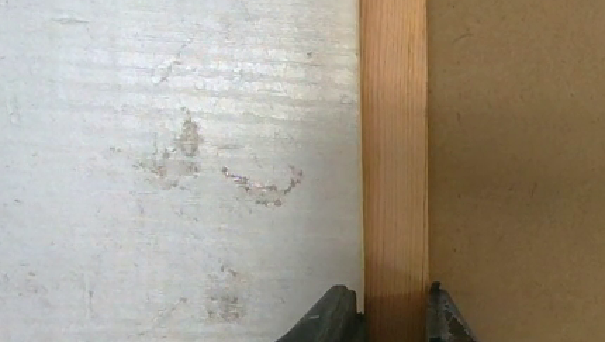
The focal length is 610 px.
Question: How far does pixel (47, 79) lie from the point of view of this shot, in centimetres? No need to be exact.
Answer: Approximately 16 cm

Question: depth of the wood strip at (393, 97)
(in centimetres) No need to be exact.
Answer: Approximately 14 cm

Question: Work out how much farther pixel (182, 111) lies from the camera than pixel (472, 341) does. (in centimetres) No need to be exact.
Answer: Approximately 6 cm

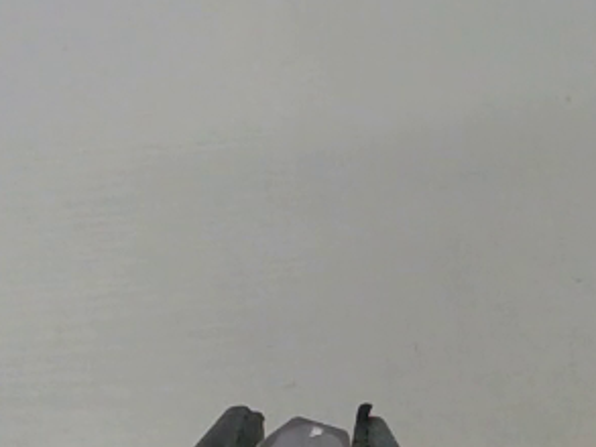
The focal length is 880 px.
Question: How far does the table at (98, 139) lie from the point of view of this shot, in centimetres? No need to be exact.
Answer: Approximately 29 cm

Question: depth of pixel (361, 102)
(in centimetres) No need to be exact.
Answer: Approximately 30 cm

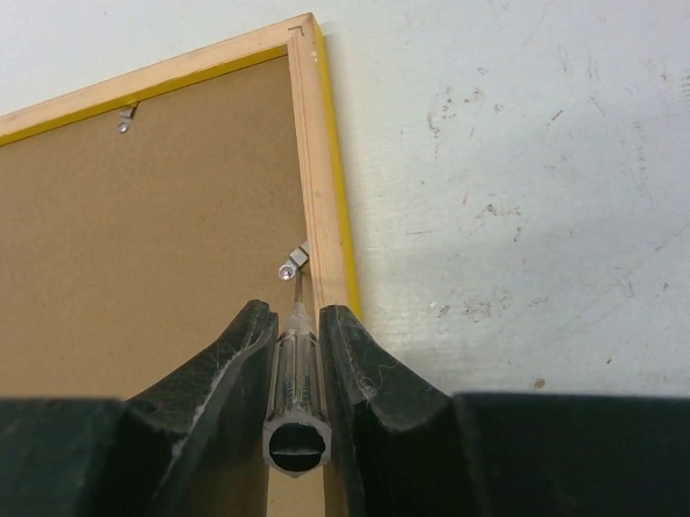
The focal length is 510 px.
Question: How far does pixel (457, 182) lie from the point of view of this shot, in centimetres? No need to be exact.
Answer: Approximately 23 cm

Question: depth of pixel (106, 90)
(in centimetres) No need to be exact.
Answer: Approximately 28 cm

